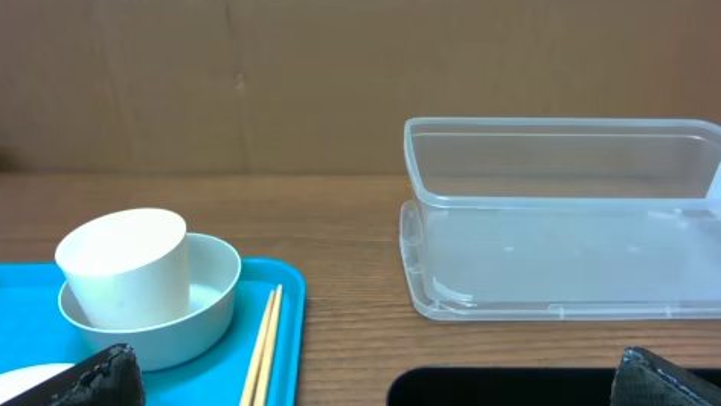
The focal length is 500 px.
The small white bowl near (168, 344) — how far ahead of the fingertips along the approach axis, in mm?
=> 177
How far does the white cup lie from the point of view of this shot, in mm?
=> 314
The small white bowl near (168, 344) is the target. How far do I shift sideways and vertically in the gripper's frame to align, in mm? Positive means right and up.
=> [-136, -153]
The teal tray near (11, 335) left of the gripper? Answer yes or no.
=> yes
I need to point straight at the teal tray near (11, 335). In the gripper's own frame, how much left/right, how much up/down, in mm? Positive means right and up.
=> [-272, -178]
